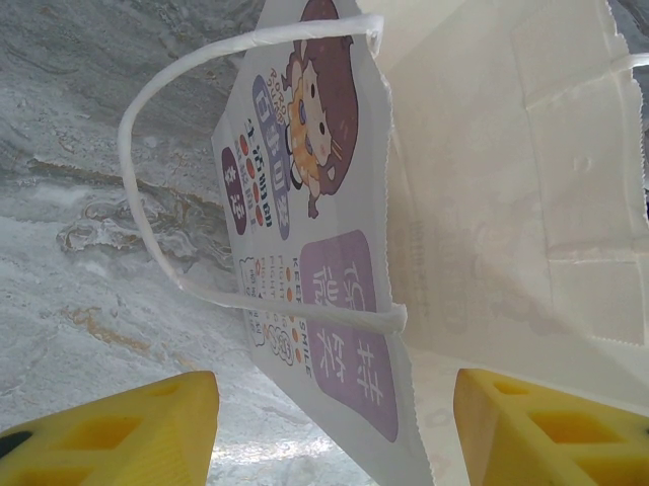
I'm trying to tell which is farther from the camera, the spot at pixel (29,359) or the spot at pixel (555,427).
The spot at pixel (29,359).

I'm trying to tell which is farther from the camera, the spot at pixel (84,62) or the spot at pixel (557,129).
The spot at pixel (84,62).

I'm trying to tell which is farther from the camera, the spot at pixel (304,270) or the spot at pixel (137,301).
The spot at pixel (137,301).

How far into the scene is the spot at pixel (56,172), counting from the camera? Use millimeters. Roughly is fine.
313 millimeters.

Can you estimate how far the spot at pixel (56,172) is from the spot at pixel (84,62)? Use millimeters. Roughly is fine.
97 millimeters.

